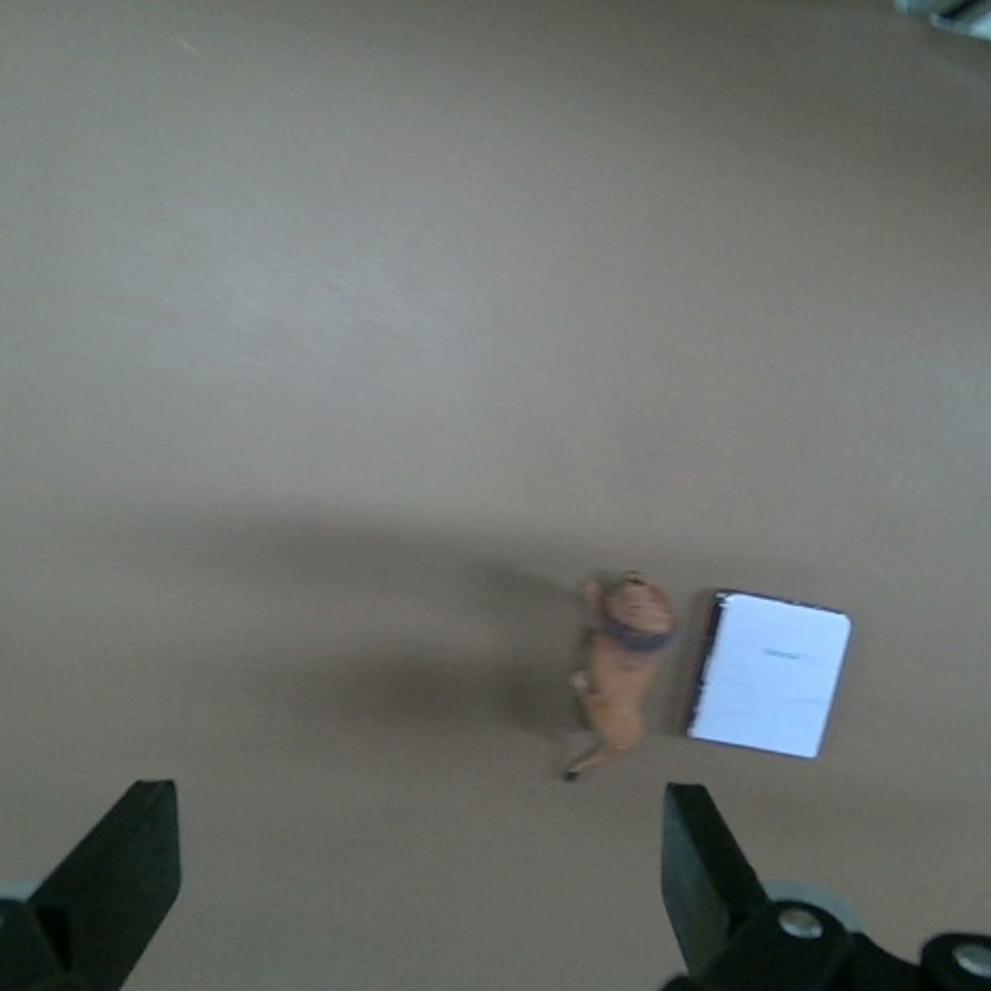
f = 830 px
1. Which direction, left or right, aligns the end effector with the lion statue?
right
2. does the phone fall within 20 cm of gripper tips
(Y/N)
N
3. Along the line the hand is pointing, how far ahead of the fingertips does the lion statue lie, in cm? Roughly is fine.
about 24 cm
